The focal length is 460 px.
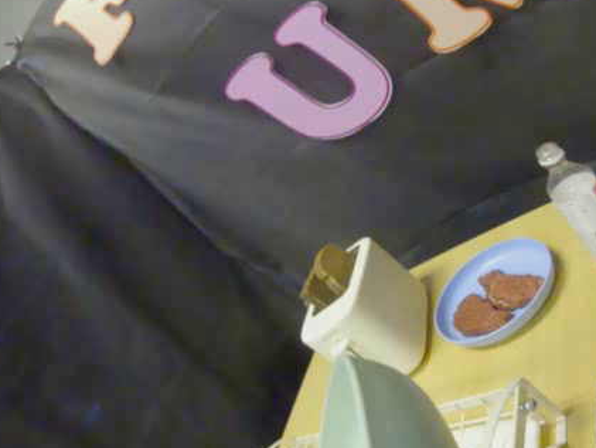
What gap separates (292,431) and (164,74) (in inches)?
36.52

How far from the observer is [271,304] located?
1200mm

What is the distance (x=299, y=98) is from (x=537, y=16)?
1.600 ft

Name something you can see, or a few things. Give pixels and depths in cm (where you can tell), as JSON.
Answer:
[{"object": "blue plate", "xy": [494, 289], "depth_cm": 61.7}, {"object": "cream toaster", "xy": [364, 308], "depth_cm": 63.6}, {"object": "clear bottle", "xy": [589, 206]}]

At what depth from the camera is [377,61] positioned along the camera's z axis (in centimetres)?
83.6

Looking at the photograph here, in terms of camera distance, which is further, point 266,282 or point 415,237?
point 266,282

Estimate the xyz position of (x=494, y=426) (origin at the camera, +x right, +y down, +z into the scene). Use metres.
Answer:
(0.202, 0.243, 0.411)

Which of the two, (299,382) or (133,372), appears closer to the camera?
(133,372)

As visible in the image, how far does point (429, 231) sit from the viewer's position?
3.510 feet

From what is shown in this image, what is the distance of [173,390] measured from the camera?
95.7 cm

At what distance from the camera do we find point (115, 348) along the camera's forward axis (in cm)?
94.6

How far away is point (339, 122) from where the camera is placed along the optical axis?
956 millimetres

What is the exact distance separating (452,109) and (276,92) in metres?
0.36

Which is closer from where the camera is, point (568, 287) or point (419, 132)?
point (568, 287)

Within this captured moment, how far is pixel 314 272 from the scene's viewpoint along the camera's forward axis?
0.75 metres

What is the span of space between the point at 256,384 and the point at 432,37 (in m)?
0.93

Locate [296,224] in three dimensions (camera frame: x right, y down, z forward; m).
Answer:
(-0.004, 0.001, 1.157)

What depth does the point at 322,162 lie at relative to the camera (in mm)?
1031
